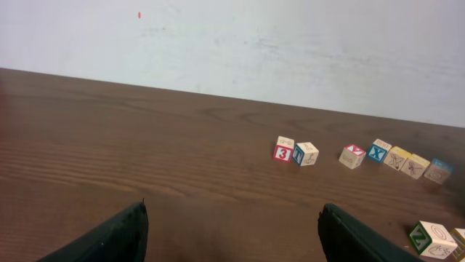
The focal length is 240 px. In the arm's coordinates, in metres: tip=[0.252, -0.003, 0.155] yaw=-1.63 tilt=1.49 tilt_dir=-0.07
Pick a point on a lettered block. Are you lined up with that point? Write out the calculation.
Lettered block: pixel (306, 151)
Going straight down, the gripper lands: below the picture
Offset right in the picture ≈ 0.142 m
Offset up in the picture ≈ 0.258 m
Picture right, in the arm's axes = (cos(yaw), sin(yaw)) = (cos(-1.63), sin(-1.63)) = (-0.059, -0.998)
Picture up, in the arm's axes = (-sin(yaw), cos(yaw)) = (0.998, -0.059)
Move = offset right × picture right + offset up × picture up = 0.142 × (-0.059, -0.998) + 0.258 × (0.998, -0.059) = (0.249, -0.157) m
Target = tip + move = (0.252, -0.003) + (0.249, -0.157) = (0.501, -0.160) m
Length of the move = √(0.249² + (-0.157)²) = 0.294 m
Lined up (within 0.02 m)? 0.294 ≥ 0.02, so no
